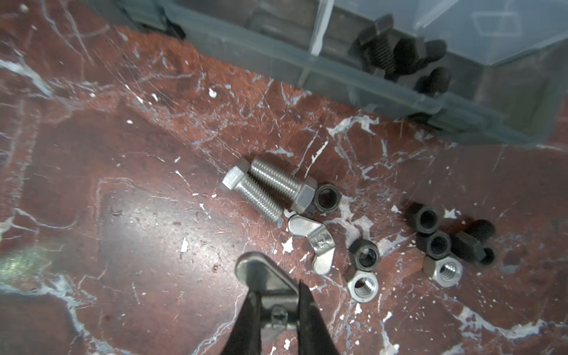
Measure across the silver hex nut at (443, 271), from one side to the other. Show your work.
Real size ≈ 2.3 cm
Opposite edges: (443, 258), (443, 286)
Size in the image = 286 − 258 = 28 px
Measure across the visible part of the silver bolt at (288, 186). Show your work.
Real size ≈ 4.9 cm
Opposite edges: (250, 167), (312, 198)
Size in the image = √((312 − 250)² + (198 − 167)²) = 69 px
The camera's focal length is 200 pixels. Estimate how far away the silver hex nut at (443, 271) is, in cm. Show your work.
Depth = focal length × real size / size in the image = 200 × 2.3 / 28 = 16.4 cm
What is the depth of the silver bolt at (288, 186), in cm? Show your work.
Depth = focal length × real size / size in the image = 200 × 4.9 / 69 = 14.2 cm
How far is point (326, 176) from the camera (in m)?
0.163
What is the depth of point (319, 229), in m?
0.150
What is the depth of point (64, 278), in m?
0.156
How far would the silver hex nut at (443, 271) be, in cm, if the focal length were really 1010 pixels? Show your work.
Depth = focal length × real size / size in the image = 1010 × 2.3 / 28 = 83.0 cm
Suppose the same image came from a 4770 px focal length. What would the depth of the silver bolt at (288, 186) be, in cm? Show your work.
Depth = focal length × real size / size in the image = 4770 × 4.9 / 69 = 338.7 cm
